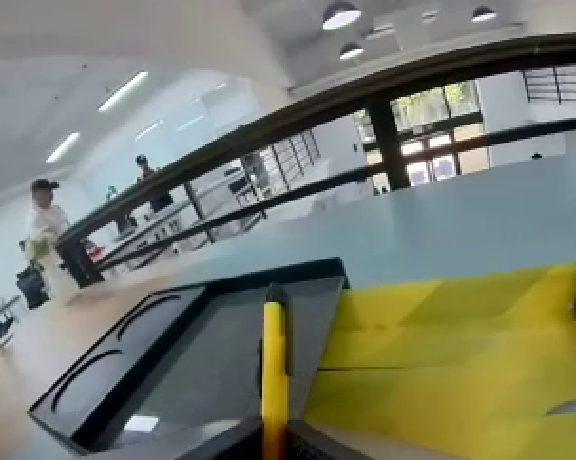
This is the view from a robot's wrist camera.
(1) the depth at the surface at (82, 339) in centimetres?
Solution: around 51.5 cm
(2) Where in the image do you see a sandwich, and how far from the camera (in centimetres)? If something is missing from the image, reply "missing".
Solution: missing
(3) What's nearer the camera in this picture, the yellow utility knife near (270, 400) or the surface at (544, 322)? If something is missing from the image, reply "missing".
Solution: the yellow utility knife near (270, 400)
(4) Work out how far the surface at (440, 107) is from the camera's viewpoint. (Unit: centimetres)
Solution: around 640.5 cm
